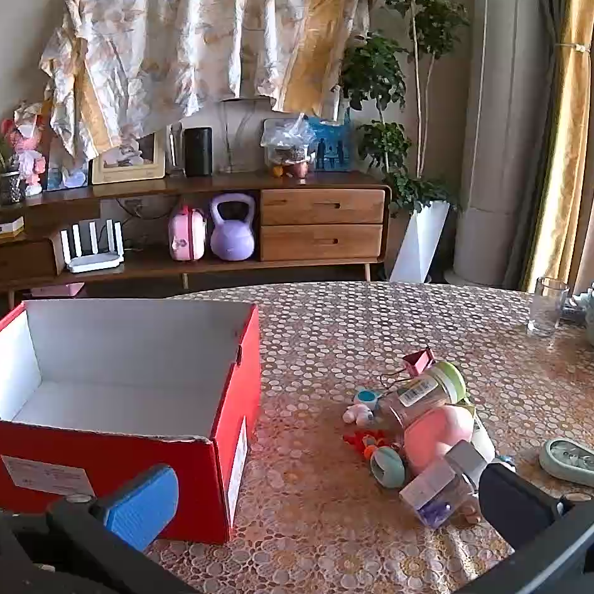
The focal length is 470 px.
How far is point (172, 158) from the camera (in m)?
1.843
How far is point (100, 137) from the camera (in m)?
1.643
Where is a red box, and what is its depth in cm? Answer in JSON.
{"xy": [77, 394], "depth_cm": 48.5}
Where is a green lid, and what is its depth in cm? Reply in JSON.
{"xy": [444, 372], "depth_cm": 45.2}
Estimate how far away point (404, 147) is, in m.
1.890
